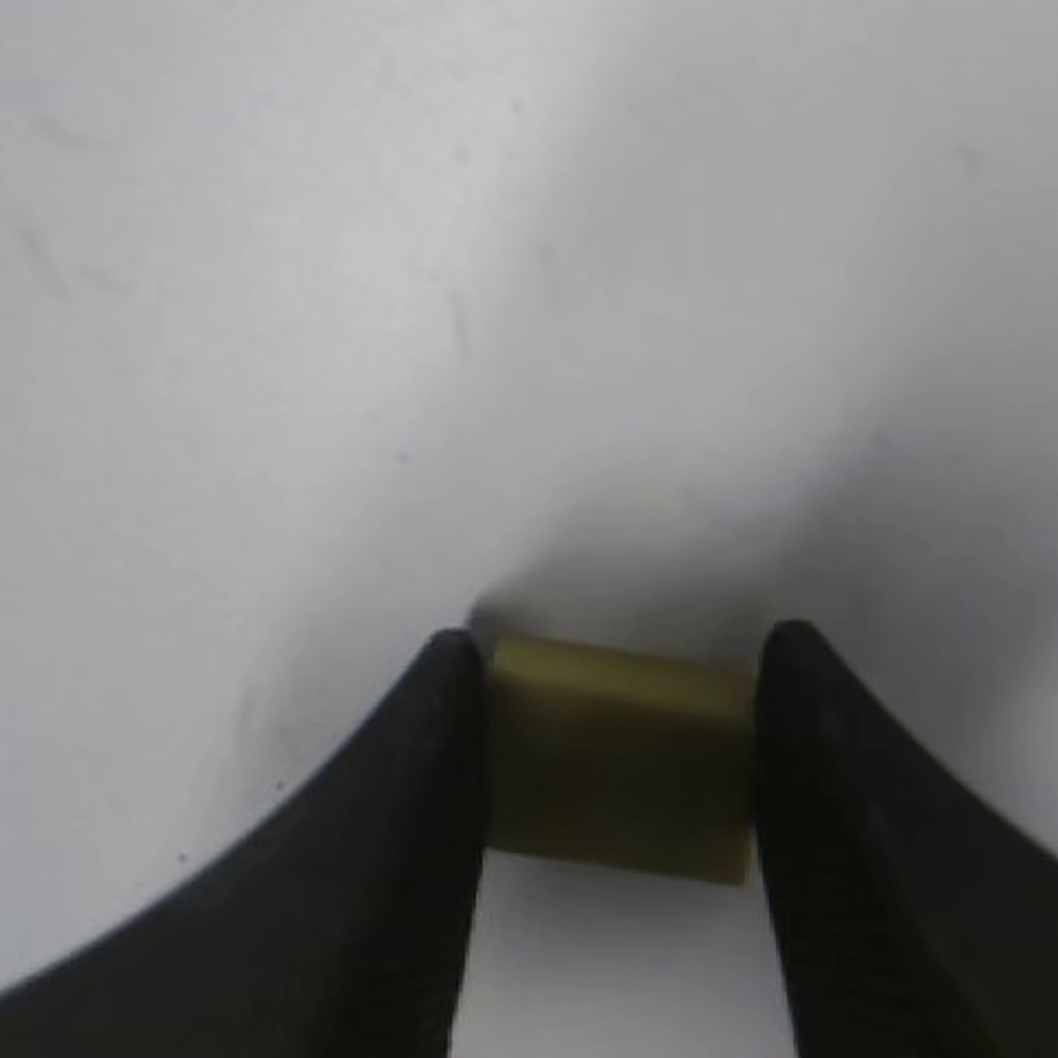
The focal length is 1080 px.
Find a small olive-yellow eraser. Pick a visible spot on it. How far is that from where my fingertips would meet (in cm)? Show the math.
Where the fingertips would meet: pixel (626, 716), depth ≈ 12.1 cm
Small olive-yellow eraser: pixel (622, 761), depth ≈ 10.6 cm
Forward = object depth - fingertip depth = 10.6 - 12.1 = -1.5 cm
Right of the fingertips ≈ 0.0 cm
Down from the fingertips ≈ 0.1 cm
Distance = sqrt(forward^2 + right^2 + down^2) = sqrt((-1.5)^2 + 0.0^2 + 0.1^2) = 1.5 cm
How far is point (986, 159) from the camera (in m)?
0.10
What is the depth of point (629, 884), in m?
0.12
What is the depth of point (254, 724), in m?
0.11
